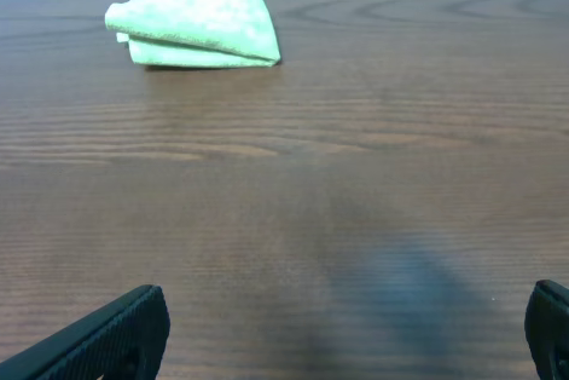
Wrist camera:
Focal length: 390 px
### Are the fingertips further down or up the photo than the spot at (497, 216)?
down

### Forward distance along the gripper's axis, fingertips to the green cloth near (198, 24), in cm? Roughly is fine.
33 centimeters

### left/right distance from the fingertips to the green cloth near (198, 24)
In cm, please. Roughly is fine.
left 14 centimeters

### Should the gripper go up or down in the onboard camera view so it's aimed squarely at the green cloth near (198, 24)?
up

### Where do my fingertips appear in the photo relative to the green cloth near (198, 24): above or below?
below

